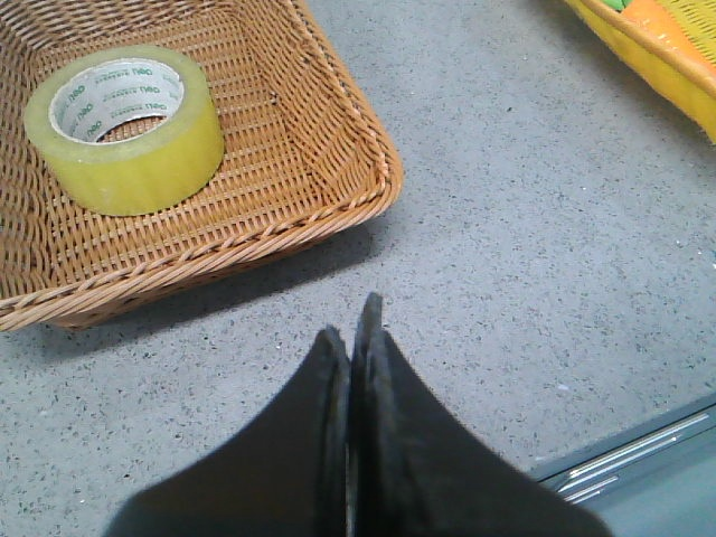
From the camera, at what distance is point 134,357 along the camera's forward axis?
31.1 centimetres

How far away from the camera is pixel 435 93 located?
1.476 ft

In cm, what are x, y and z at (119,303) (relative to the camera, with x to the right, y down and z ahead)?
(-13.3, 3.3, 30.5)

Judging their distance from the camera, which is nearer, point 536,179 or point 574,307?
point 574,307

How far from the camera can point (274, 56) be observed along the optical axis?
1.392 ft

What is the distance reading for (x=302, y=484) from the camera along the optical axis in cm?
6.2

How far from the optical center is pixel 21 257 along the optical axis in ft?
1.044

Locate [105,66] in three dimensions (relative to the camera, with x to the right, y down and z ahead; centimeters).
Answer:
(-16.8, -11.7, 36.6)

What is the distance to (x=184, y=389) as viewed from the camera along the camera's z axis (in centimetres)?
30.0

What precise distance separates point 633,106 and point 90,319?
1.359 feet

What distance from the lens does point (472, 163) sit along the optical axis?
40.1cm

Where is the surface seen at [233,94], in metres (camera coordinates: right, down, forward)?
(-0.098, -0.116, 0.427)

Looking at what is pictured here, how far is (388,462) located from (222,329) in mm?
261

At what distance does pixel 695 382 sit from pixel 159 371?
294 mm

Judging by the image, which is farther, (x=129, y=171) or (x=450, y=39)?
(x=450, y=39)

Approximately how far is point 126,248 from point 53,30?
0.246m

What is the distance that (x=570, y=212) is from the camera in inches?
14.69

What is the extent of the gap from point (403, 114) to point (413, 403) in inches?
14.56

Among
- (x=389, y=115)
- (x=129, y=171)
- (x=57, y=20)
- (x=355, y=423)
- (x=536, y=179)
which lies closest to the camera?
(x=355, y=423)

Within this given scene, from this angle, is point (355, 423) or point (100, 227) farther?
point (100, 227)

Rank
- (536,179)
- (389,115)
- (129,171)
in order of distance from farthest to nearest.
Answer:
(389,115) > (536,179) > (129,171)

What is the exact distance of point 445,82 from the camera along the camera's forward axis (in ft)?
1.502

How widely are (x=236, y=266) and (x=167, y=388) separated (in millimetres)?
76
